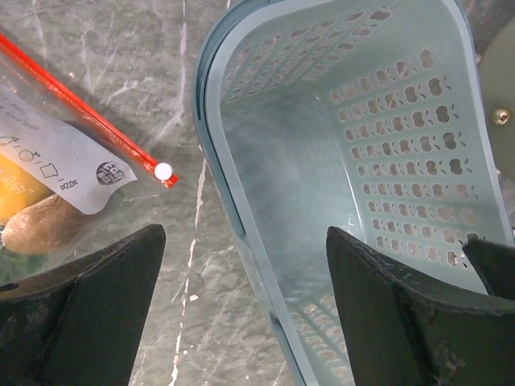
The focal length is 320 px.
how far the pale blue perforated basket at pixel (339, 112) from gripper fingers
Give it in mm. About 261 mm straight-line.
